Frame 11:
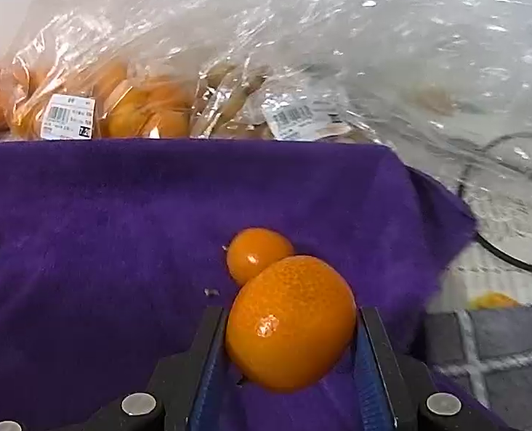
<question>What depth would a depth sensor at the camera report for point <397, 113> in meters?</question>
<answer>0.280 m</answer>
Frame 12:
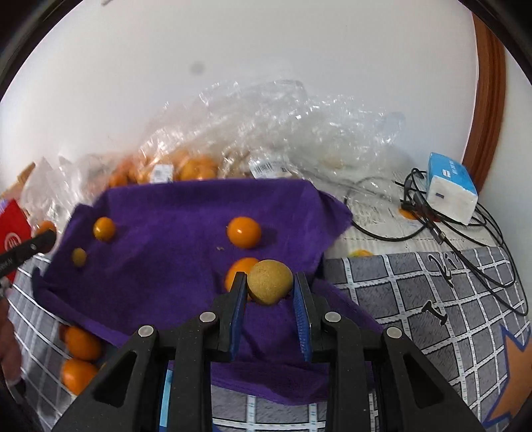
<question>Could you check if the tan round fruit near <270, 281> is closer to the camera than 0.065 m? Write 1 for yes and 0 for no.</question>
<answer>0</answer>
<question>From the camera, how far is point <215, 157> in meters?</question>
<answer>0.311 m</answer>
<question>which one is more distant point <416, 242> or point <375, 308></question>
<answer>Point <416, 242></answer>
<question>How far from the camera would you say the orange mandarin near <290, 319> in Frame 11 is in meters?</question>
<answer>0.101 m</answer>
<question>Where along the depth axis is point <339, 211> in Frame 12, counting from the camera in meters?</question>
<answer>0.226 m</answer>
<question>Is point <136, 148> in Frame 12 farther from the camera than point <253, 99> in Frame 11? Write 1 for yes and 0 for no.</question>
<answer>1</answer>
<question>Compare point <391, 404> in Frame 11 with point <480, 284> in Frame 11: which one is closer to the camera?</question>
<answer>Point <391, 404> in Frame 11</answer>
